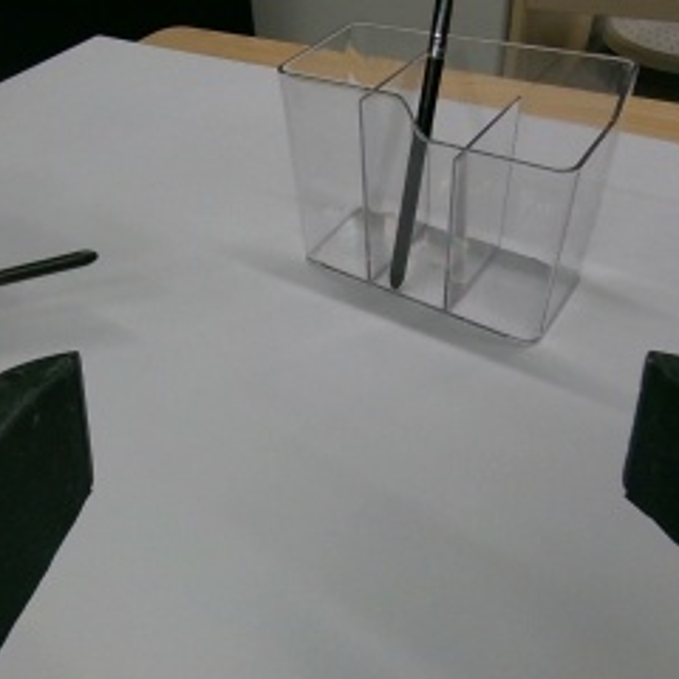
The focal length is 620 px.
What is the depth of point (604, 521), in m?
0.21
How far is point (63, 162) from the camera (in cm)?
44.1
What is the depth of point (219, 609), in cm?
20.1
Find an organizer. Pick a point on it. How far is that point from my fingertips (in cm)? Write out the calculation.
Where the fingertips would meet: pixel (350, 374), depth ≈ 11.2 cm
Organizer: pixel (524, 131), depth ≈ 26.4 cm
Forward = object depth − fingertip depth = 26.4 − 11.2 = 15.2 cm
Right of the fingertips ≈ 8.7 cm
Down from the fingertips ≈ -9.6 cm
Straight-line distance = √(forward² + right² + down²) = √(15.2² + 8.7² + (-9.6)²) = 20.0 cm
